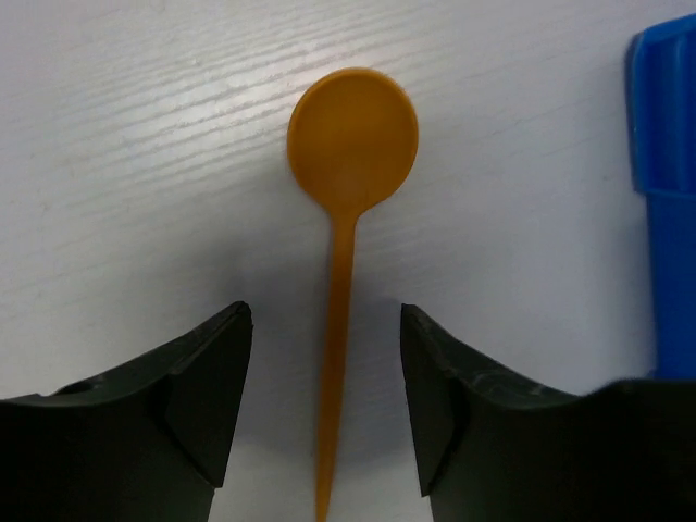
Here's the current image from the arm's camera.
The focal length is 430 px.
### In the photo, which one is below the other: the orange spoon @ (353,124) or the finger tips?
The finger tips.

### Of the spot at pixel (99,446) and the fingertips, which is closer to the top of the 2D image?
The fingertips.

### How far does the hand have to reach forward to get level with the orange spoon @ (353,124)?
Approximately 3.3 cm.

